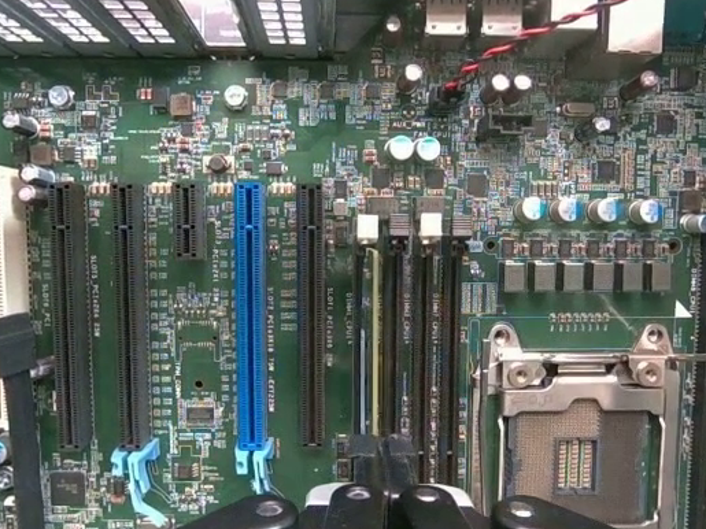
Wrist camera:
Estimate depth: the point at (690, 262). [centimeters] 19.4 centimeters.
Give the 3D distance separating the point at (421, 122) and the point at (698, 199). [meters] 0.103 meters.
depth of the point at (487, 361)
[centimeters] 18.4 centimeters.
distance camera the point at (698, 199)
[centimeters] 19.2 centimeters.
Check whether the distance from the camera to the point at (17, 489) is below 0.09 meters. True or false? False.
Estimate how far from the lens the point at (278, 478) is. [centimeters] 19.2 centimeters.
